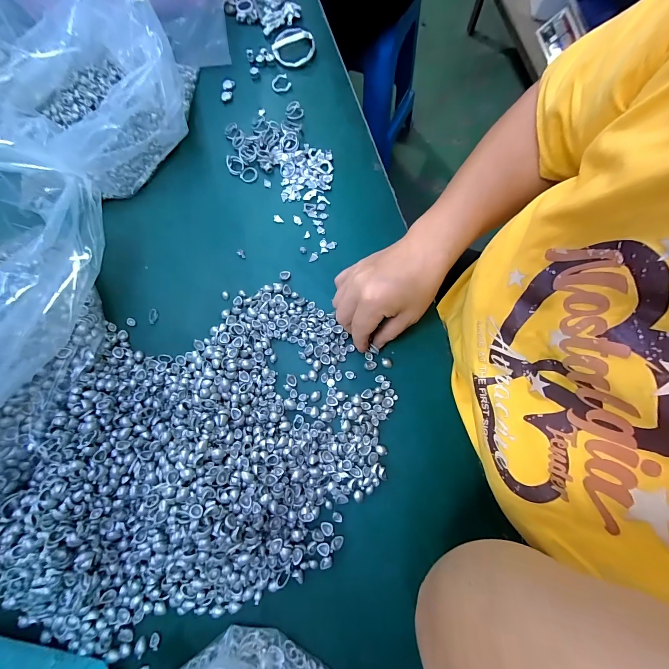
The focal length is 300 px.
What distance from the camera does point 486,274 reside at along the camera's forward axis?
0.736 feet

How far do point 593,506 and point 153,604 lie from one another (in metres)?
0.351

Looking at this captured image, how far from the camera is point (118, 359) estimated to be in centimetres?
31.9

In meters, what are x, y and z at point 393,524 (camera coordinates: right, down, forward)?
(0.055, 0.177, 0.278)

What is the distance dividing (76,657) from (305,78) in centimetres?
67.2

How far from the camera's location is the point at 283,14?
43.1cm

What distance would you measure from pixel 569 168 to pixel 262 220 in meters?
0.304

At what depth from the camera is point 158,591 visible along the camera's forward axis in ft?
0.881

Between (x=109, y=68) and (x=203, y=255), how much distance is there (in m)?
0.243

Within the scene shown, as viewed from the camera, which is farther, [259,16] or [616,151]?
[259,16]

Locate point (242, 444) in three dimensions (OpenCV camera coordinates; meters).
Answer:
(-0.088, 0.106, 0.286)

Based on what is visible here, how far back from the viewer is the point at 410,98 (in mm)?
1032

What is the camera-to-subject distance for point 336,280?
0.310 metres

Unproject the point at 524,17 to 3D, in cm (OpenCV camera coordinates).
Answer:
(63.7, -106.2, 99.8)

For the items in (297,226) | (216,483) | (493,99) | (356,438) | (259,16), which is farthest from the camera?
(493,99)

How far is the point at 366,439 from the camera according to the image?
11.70 inches

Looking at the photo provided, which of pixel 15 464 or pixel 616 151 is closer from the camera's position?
pixel 616 151

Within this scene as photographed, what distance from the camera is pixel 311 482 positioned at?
28.6 cm

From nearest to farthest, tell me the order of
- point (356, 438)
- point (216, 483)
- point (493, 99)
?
point (216, 483), point (356, 438), point (493, 99)

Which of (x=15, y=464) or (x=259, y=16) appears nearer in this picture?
(x=15, y=464)

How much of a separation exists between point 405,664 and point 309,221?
44.4 cm

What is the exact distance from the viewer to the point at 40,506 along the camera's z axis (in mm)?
252

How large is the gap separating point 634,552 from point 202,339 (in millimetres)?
354
